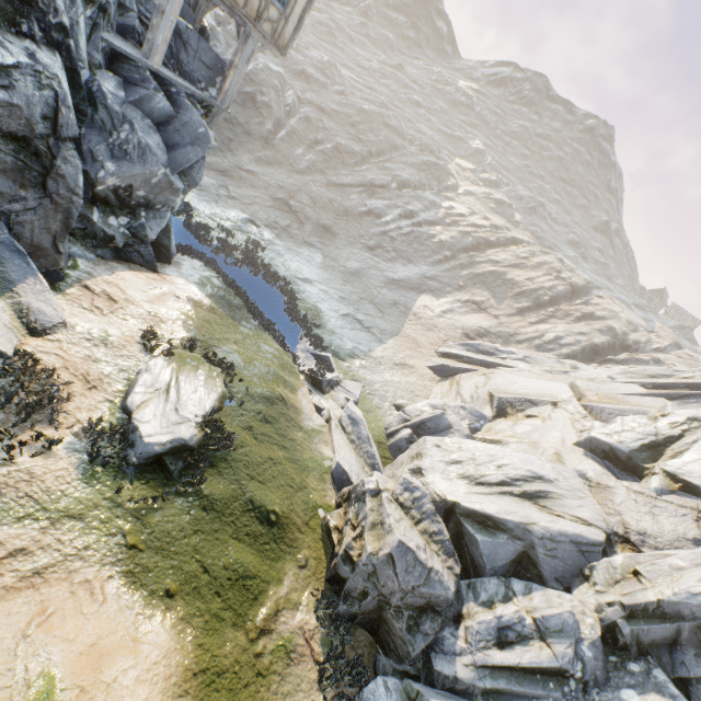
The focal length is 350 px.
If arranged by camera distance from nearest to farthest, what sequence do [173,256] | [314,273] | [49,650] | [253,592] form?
[49,650]
[253,592]
[173,256]
[314,273]

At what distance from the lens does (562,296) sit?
36812mm

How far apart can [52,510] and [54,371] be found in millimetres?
2683

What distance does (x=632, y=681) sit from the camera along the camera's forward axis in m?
7.25

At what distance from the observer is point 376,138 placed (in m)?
43.5

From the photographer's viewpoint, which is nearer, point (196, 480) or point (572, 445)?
point (196, 480)

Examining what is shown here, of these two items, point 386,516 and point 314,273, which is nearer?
point 386,516

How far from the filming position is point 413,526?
9094 mm

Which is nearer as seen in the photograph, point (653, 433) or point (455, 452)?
point (455, 452)

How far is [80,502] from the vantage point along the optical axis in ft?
19.9

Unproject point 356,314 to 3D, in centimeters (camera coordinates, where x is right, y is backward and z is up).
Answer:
(41, -2402, 244)

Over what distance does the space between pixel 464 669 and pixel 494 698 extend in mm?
724

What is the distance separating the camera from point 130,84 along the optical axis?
40.4 feet

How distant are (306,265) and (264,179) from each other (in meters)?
10.3

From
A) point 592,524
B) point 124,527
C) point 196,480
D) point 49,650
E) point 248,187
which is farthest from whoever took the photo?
point 248,187

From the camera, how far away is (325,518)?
32.2ft

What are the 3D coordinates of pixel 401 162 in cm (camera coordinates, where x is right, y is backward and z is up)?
(627, -4316, 2313)

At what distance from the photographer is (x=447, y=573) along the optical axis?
8.56m

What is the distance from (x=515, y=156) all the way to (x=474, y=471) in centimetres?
8168

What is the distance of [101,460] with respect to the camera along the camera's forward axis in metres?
6.62

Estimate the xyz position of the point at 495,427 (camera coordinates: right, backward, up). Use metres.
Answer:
(6.85, -16.55, -3.65)

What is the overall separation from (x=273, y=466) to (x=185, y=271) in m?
10.0

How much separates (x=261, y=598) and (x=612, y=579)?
8.41m
